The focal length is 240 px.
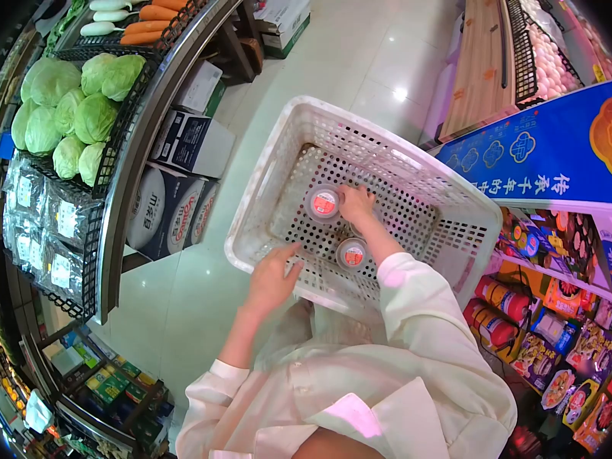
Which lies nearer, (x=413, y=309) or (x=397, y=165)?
(x=413, y=309)

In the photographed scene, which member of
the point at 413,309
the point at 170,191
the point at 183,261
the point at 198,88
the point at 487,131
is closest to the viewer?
the point at 413,309

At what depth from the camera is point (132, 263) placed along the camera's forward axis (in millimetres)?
850

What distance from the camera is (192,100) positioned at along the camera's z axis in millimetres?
889

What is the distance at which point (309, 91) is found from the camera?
44.90 inches

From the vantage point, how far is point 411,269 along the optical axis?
0.36 metres

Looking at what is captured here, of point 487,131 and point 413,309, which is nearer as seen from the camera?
point 413,309

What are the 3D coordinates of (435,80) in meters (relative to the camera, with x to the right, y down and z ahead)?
(0.847, -0.986, 1.139)

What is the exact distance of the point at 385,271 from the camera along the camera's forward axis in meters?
0.40

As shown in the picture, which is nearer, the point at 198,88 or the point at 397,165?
the point at 397,165

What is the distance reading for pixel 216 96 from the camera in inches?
42.80

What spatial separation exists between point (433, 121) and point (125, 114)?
1322 mm

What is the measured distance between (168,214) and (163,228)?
0.06m

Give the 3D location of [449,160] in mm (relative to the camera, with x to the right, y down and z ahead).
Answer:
(578, -285, 795)

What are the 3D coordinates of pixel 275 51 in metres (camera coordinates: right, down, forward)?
(-0.176, -1.053, 1.083)

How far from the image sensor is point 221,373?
0.971 ft

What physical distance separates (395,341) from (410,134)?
4.171 feet

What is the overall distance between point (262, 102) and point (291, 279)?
3.805ft

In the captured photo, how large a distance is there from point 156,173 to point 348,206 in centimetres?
75.4

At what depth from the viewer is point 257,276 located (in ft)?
1.17

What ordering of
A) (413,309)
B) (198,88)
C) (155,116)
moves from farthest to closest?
(198,88) → (155,116) → (413,309)

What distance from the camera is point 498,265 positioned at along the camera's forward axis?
3.504 feet

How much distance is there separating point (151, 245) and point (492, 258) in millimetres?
1720
